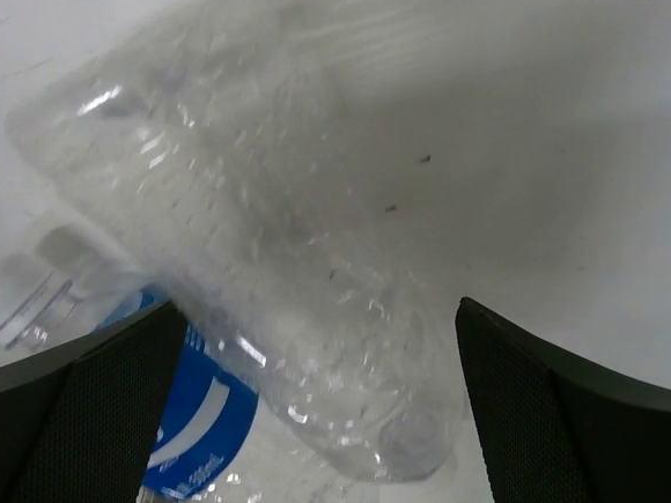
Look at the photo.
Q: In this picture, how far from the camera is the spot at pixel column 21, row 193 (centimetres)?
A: 17.3 centimetres
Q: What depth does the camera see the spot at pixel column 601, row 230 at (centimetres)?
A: 15.2 centimetres
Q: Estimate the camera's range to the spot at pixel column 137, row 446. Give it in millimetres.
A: 114 millimetres
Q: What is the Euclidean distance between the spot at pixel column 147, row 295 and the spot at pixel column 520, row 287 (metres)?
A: 0.150 metres
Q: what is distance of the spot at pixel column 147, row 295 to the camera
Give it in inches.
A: 7.4 inches
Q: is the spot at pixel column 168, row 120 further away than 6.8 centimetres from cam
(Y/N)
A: Y
